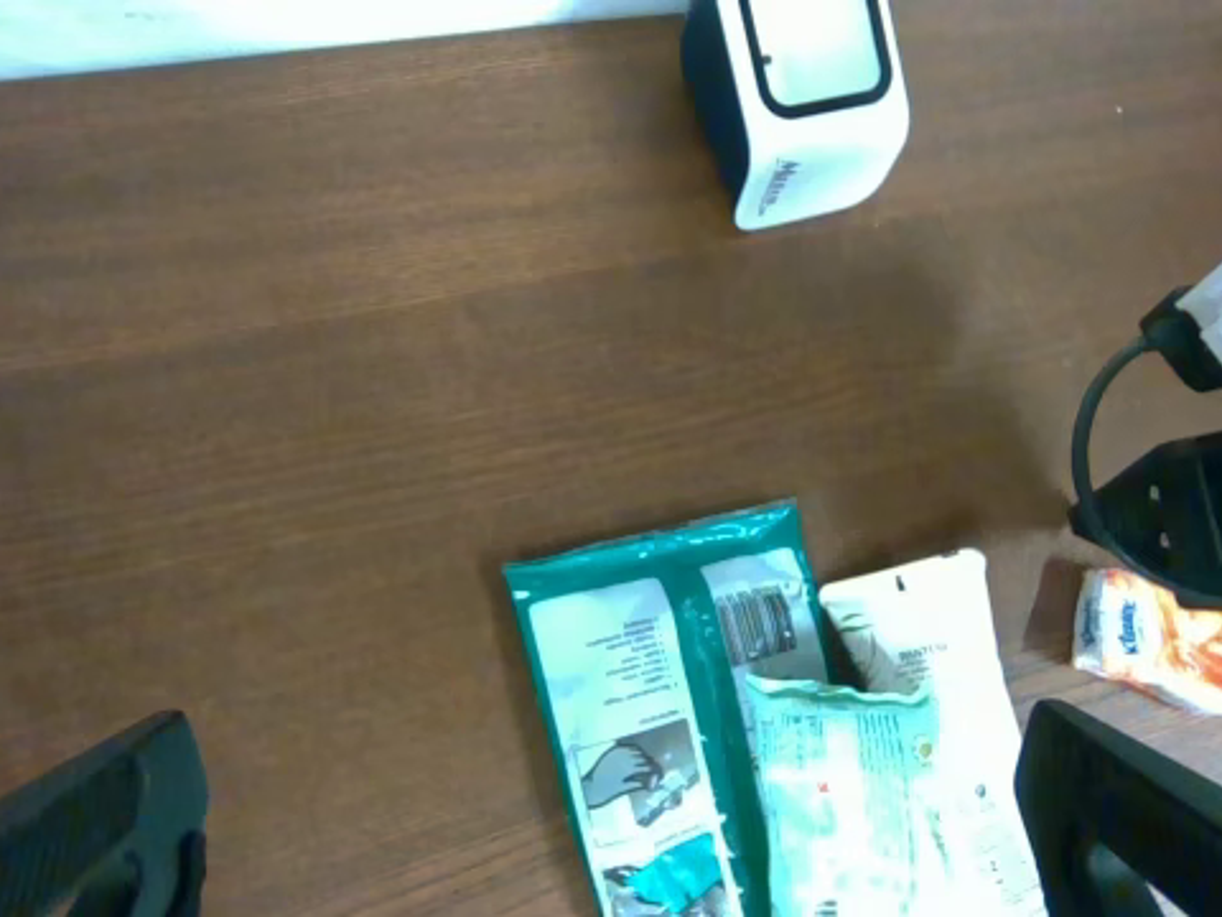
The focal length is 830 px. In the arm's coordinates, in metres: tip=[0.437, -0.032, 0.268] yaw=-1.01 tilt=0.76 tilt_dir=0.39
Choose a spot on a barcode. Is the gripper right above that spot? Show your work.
Barcode: at (752, 612)
Going straight down, the gripper lands at: (508, 716)
Offset right in the picture ~ 0.107 m
Offset up in the picture ~ 0.046 m
Picture right, in the arm's axes = (cos(yaw), sin(yaw)) = (cos(-1.01), sin(-1.01)) = (0.532, -0.847)
Picture up, in the arm's axes = (-sin(yaw), cos(yaw)) = (0.847, 0.532)
Move = offset right * picture right + offset up * picture up = 0.107 * (0.532, -0.847) + 0.046 * (0.847, 0.532) = (0.096, -0.066) m
New position = tip + move = (0.437, -0.032) + (0.096, -0.066) = (0.533, -0.098) m
Distance to move = sqrt(0.096**2 + (-0.066)**2) = 0.116 m
Lined up (within 0.02 m)? 0.116 >= 0.02, so no
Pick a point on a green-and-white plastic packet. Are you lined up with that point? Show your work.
Green-and-white plastic packet: at (660, 612)
Going straight down, the gripper lands at: (508, 716)
Offset right in the picture ~ 0.064 m
Offset up in the picture ~ 0.045 m
Picture right, in the arm's axes = (cos(yaw), sin(yaw)) = (cos(-1.01), sin(-1.01)) = (0.532, -0.847)
Picture up, in the arm's axes = (-sin(yaw), cos(yaw)) = (0.847, 0.532)
Move = offset right * picture right + offset up * picture up = 0.064 * (0.532, -0.847) + 0.045 * (0.847, 0.532) = (0.072, -0.030) m
New position = tip + move = (0.437, -0.032) + (0.072, -0.030) = (0.509, -0.062) m
Distance to move = sqrt(0.072**2 + (-0.030)**2) = 0.078 m
Lined up (within 0.02 m)? 0.078 >= 0.02, so no
